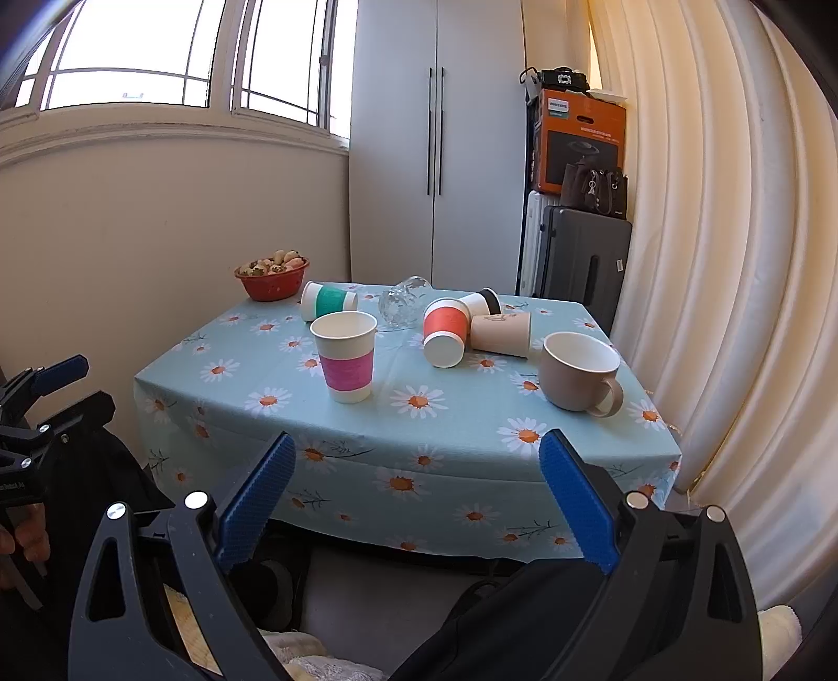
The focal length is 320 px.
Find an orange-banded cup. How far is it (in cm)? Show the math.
Position in the image: (446, 318)
Edge pixels: (423, 332), (467, 332)
Size in pixels = 467 - 423 = 44 px
Physical size ~ 6.0 cm
Depth = focal length * physical size / size in pixels = 320 * 6.0 / 44 = 43.6 cm
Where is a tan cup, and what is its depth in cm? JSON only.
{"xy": [569, 376], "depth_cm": 32.0}
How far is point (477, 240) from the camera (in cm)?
169.3
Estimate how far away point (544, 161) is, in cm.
120.1
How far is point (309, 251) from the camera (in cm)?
145.1
